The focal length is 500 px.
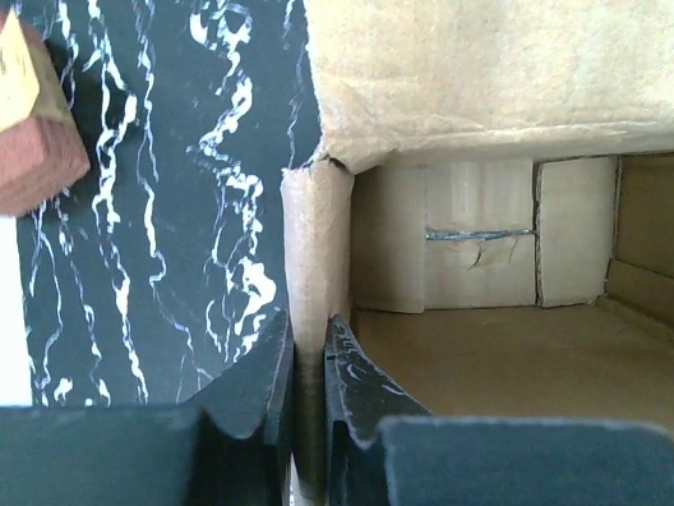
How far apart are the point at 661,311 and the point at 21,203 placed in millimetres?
474

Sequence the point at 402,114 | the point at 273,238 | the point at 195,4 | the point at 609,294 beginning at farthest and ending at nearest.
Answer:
the point at 195,4
the point at 273,238
the point at 609,294
the point at 402,114

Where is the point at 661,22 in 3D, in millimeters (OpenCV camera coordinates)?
(69, -49, 109)

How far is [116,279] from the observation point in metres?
0.416

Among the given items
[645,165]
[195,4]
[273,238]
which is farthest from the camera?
[195,4]

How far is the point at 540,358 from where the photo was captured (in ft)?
0.746

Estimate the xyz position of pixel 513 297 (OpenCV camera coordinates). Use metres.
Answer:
(0.105, 0.026, 0.300)

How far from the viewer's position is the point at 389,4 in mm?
105

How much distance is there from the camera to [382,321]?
29.9 cm

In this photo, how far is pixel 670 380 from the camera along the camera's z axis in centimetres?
20.2

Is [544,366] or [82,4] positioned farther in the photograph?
[82,4]

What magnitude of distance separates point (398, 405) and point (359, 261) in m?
0.233

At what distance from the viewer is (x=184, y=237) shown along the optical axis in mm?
401

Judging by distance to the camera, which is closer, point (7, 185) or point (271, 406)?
point (271, 406)

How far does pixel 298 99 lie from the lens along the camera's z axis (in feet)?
1.253

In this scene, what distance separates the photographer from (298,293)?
0.120m

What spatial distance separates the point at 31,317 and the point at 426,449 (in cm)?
49.4

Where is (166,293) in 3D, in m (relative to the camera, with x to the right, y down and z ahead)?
(-0.140, 0.033, 0.403)

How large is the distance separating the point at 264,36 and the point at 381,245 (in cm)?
20.2

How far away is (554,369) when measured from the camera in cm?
21.6

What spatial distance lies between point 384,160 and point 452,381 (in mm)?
127

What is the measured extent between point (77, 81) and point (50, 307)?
20.6 centimetres

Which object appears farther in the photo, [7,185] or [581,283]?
[7,185]
